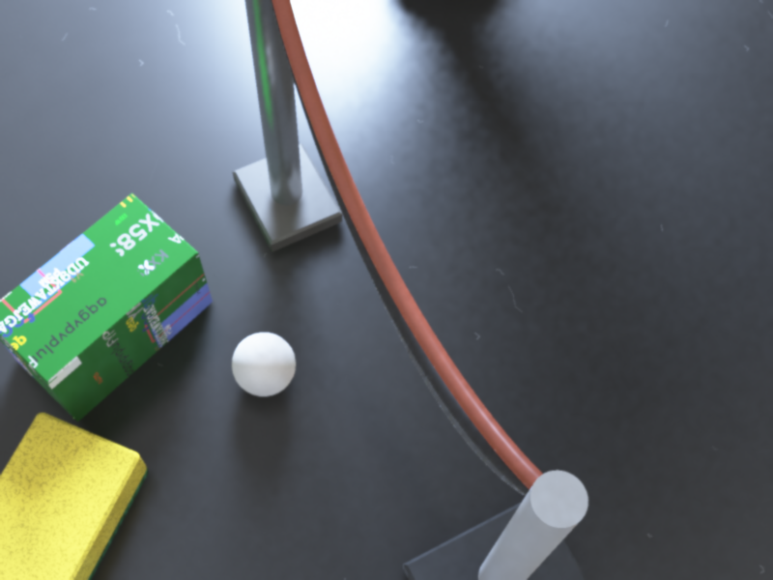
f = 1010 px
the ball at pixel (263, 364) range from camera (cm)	66.5
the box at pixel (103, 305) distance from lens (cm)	64.0
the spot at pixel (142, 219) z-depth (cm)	66.8
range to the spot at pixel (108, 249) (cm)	65.7
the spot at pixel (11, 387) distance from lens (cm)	69.6
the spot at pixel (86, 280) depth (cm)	64.7
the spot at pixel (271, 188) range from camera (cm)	73.4
